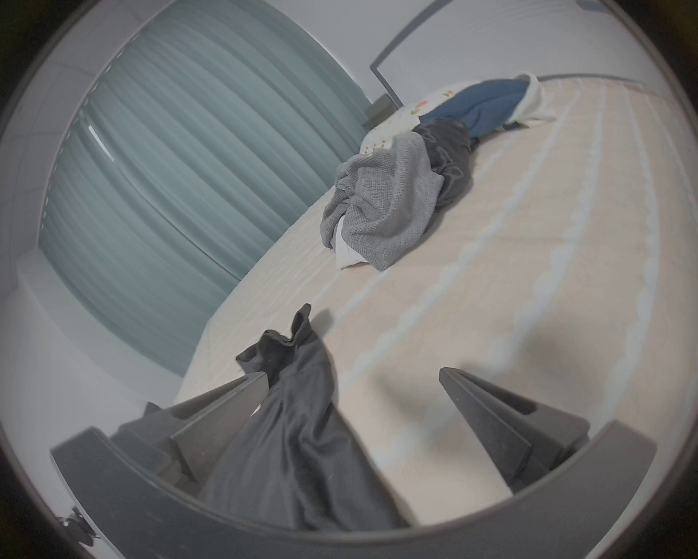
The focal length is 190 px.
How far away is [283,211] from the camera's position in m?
1.283

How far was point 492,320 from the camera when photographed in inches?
4.39

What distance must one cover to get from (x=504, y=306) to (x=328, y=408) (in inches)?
6.44

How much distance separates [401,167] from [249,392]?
0.802 feet

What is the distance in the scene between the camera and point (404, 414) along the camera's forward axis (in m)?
0.111

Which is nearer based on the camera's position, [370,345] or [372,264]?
[370,345]

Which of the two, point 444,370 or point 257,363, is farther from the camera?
point 257,363

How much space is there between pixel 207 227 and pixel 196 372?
1.047 meters

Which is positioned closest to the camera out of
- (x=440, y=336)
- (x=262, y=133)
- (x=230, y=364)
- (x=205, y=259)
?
(x=440, y=336)

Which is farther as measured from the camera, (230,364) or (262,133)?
(262,133)

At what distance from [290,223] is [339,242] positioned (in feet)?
3.900

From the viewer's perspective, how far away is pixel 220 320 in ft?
2.624

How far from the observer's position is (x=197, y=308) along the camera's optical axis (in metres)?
1.374

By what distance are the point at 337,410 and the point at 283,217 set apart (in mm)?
1373

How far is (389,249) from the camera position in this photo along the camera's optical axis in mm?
210

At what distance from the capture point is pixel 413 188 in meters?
0.199

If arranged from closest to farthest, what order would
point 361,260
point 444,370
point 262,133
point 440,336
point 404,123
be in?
point 444,370
point 440,336
point 361,260
point 404,123
point 262,133

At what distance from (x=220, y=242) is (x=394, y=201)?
4.816 feet

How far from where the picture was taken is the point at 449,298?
14.6 cm

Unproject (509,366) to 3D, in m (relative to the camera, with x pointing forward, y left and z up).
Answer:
(0.087, -0.099, -0.053)

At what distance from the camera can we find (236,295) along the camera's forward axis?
885 mm

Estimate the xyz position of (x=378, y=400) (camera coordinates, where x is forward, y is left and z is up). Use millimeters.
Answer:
(130, -23, -93)

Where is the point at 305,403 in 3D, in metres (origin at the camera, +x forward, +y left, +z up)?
(0.162, 0.042, -0.120)
